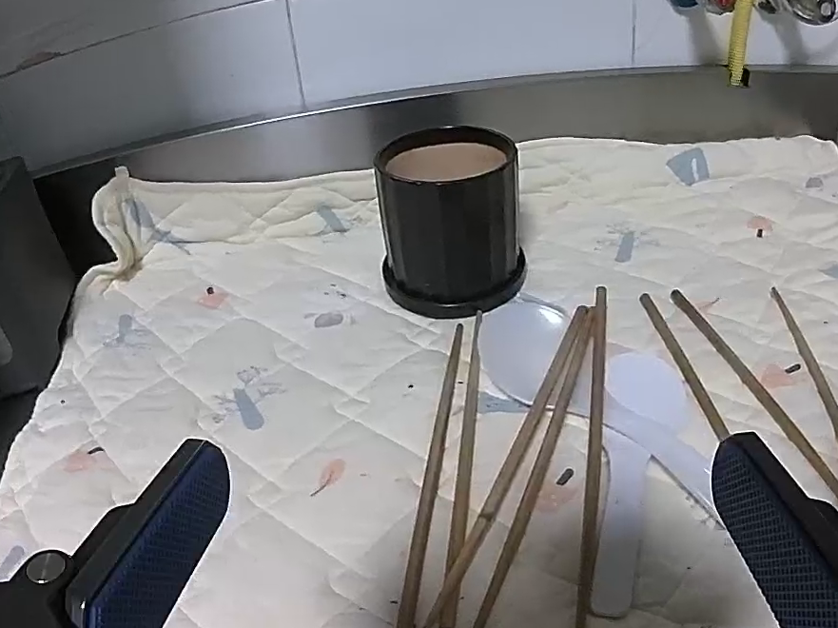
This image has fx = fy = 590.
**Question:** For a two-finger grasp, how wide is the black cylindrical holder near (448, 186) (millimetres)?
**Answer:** I'd put it at 95 mm.

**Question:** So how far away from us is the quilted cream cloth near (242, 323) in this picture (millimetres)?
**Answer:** The quilted cream cloth near (242, 323) sits about 439 mm away.

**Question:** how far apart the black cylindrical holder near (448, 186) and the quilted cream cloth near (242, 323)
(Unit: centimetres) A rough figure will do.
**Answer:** Just about 20 cm.

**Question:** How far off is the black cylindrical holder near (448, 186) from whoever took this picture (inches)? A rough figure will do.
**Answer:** The depth is 15 in.

